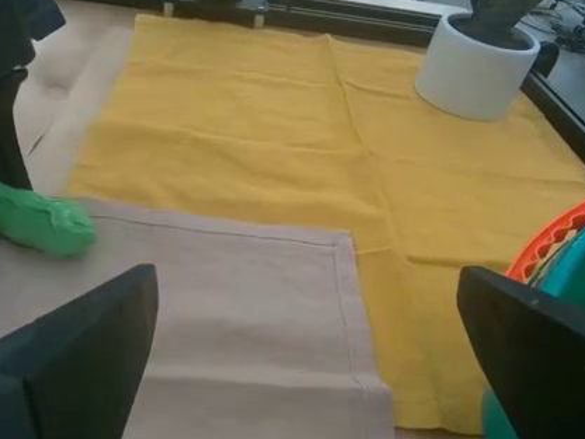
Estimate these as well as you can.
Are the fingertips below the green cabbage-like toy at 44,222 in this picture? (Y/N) Y.
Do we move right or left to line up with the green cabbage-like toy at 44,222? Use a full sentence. From the hand's current position, the green cabbage-like toy at 44,222 is to the left.
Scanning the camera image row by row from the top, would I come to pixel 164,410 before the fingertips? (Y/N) N.
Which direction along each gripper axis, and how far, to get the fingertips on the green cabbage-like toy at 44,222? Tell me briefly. It's 12.6cm left, 3.4cm down and 13.6cm forward in the gripper's frame.
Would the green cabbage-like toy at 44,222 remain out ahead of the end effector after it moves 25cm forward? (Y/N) N
